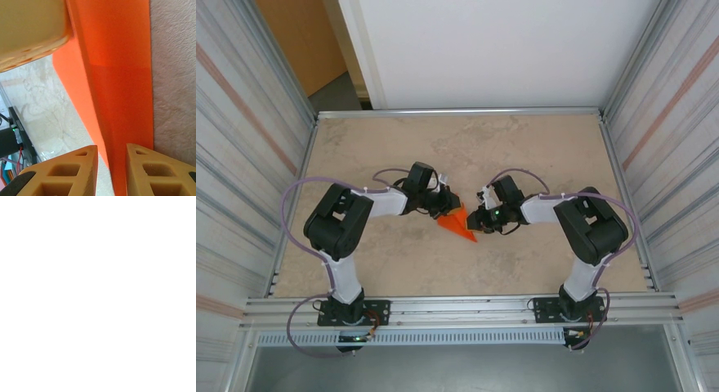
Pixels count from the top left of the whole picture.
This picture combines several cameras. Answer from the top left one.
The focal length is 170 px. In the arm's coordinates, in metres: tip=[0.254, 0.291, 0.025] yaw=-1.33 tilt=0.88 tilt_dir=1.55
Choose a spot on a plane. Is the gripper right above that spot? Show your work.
Plane: pixel (116, 51)
Where the gripper would land: (112, 151)
Gap right in the picture ≈ 0.001 m
Gap up in the picture ≈ 0.053 m
Picture right, in the arm's axes = (cos(yaw), sin(yaw)) = (cos(-1.33), sin(-1.33)) = (0.238, -0.971)
Picture up, in the arm's axes = (-sin(yaw), cos(yaw)) = (0.971, 0.238)
Move = gap right × picture right + gap up × picture up = 0.001 × (0.238, -0.971) + 0.053 × (0.971, 0.238) = (0.052, 0.012) m
Target = tip + move = (0.254, 0.291) + (0.052, 0.012) = (0.306, 0.303) m
Length of the move = √(0.052² + 0.012²) = 0.053 m
Lined up (within 0.02 m)? 0.053 ≥ 0.02, so no
